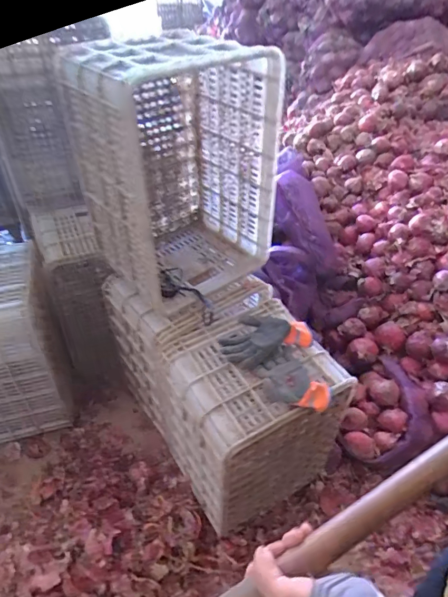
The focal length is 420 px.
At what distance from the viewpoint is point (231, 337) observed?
0.981 m

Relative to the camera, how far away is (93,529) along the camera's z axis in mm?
996

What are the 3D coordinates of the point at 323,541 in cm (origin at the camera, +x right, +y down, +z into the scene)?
(10.2, 25.0, 43.4)

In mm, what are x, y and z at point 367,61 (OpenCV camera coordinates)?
(754, -1249, 2228)

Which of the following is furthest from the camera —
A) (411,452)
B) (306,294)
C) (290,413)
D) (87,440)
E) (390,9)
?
(390,9)

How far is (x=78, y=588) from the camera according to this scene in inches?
35.67

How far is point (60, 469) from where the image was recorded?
1.279m

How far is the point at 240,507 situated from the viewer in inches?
40.34

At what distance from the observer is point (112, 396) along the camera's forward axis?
1504 mm

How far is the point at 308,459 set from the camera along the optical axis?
41.65 inches

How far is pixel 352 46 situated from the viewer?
2308 mm

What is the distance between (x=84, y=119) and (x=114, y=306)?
0.505 meters

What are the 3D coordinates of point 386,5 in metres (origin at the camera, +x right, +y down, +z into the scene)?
(0.855, -1.551, 2.230)

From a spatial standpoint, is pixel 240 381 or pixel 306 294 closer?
pixel 240 381

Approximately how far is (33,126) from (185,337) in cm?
81.2

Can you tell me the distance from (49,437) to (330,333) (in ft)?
3.335

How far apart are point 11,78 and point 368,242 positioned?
1.309 meters

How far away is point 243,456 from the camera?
0.843m

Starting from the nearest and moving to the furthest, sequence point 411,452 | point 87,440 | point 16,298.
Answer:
point 16,298
point 411,452
point 87,440

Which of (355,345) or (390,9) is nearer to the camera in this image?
(355,345)

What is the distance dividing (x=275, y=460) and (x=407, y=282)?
0.886 m

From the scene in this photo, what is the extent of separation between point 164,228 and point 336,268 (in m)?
0.682

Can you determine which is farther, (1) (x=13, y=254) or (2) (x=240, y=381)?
(1) (x=13, y=254)
